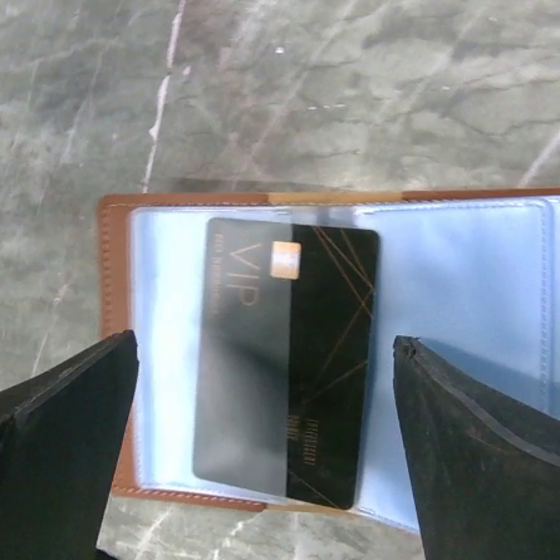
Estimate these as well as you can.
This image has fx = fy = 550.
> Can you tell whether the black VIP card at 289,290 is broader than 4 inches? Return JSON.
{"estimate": false}
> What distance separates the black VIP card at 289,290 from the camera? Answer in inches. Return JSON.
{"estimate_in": 6.5}
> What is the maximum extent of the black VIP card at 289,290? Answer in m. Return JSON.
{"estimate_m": 0.085}
